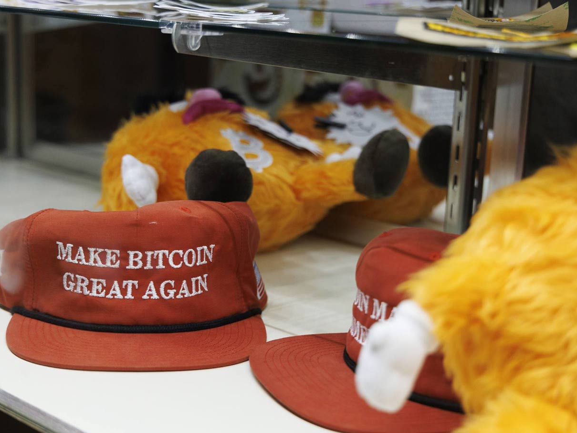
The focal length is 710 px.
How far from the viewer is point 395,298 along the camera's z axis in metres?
0.58

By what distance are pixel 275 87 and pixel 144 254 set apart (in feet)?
2.44

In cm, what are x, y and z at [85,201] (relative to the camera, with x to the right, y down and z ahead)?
(-36, -3, 125)

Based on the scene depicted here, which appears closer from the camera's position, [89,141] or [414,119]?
[414,119]

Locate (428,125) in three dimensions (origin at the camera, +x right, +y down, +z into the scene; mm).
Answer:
(212, -138, 1072)

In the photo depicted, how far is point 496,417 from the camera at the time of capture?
46 cm

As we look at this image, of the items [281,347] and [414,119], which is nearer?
[281,347]

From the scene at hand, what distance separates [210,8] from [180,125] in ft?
0.68

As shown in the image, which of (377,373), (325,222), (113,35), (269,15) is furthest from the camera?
(113,35)

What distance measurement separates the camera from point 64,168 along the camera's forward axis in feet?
5.00

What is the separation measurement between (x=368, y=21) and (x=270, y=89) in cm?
60

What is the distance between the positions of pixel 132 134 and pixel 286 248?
0.28m

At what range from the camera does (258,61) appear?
698 millimetres

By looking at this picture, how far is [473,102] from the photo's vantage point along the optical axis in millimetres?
832

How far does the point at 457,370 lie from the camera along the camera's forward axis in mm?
480

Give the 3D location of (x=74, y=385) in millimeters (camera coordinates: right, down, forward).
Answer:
(-186, 147, 612)

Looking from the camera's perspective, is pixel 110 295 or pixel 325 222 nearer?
pixel 110 295

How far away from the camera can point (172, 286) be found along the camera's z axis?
70cm

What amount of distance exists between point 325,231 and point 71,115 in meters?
0.81

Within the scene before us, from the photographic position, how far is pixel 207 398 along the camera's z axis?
60 centimetres

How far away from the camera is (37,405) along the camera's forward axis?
1.89ft

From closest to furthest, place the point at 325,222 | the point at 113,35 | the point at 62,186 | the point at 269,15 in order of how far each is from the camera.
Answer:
the point at 269,15 → the point at 325,222 → the point at 62,186 → the point at 113,35

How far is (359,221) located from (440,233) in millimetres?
468
